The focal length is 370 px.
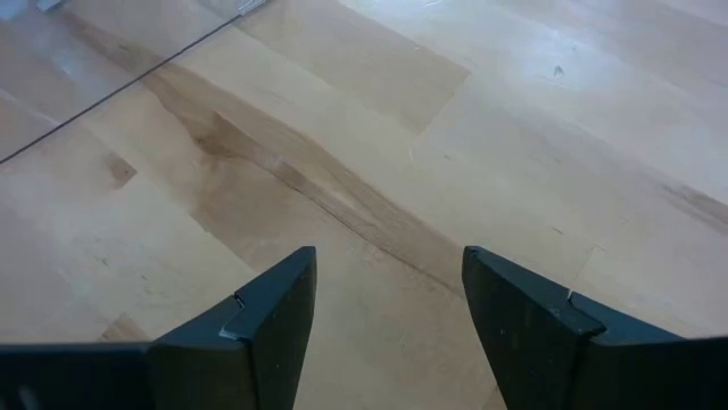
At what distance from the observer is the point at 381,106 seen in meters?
0.171

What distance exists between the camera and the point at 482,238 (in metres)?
0.146

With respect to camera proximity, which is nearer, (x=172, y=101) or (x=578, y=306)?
(x=578, y=306)

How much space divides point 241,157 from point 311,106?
0.131 feet

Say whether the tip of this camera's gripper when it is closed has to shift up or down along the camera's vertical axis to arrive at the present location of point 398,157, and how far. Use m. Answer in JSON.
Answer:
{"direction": "up", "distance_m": 0.039}

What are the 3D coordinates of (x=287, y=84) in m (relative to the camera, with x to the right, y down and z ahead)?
(-0.037, -0.058, 0.180)

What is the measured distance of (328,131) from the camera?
0.554 feet

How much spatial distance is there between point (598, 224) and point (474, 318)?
82 millimetres

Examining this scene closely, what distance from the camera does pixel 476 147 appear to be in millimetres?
160

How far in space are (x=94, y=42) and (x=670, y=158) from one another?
11.23 inches

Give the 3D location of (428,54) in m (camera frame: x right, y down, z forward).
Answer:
(0.032, -0.073, 0.180)

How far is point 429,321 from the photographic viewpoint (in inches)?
5.37

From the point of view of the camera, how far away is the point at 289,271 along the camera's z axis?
0.288ft

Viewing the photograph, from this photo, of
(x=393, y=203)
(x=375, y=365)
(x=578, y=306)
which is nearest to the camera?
(x=578, y=306)

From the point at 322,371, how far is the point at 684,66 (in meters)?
0.205

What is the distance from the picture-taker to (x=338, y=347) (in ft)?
0.444

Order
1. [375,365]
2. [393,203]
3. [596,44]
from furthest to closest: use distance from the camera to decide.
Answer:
[596,44]
[393,203]
[375,365]

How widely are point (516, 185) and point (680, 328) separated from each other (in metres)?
0.075

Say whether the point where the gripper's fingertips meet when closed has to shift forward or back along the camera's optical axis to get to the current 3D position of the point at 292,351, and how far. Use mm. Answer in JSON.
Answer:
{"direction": "back", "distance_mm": 28}

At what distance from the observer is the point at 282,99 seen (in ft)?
0.580

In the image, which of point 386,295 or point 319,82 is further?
point 319,82

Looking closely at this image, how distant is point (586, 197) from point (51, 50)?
0.906ft

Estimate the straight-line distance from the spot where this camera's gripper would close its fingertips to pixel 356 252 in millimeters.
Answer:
41

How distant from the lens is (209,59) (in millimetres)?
189

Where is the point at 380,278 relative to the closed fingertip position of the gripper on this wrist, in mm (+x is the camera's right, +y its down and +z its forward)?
(-4, 10, 34)

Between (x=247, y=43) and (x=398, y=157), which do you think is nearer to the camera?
(x=398, y=157)

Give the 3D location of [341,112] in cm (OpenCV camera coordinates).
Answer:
(-1.0, -4.3, 17.2)
